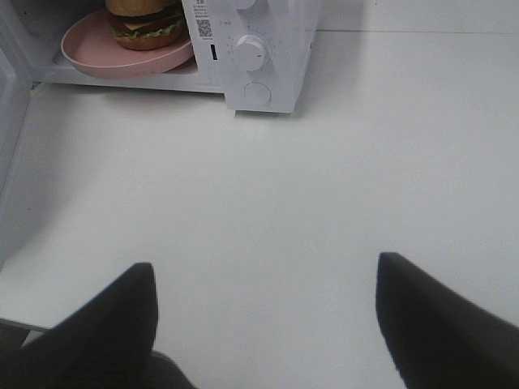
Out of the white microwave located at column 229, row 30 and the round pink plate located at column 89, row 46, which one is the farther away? The round pink plate
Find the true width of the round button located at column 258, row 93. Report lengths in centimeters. 3.4 cm
